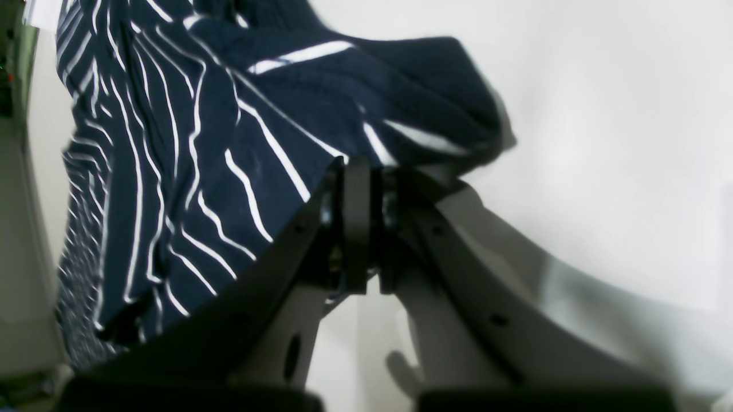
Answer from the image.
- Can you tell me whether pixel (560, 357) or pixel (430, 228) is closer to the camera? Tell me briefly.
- Pixel (560, 357) is closer to the camera.
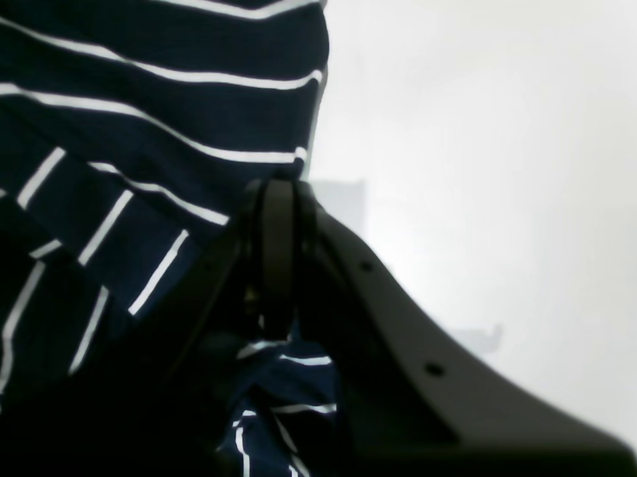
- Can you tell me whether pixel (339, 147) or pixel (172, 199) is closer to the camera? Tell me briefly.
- Pixel (172, 199) is closer to the camera.
